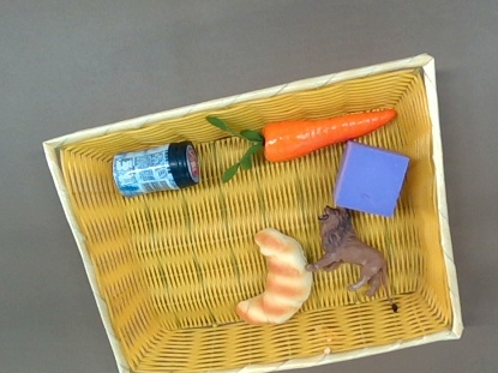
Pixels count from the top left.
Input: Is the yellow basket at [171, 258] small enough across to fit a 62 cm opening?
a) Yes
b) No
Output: a)
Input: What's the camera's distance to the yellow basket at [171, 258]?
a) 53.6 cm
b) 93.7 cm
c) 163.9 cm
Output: a)
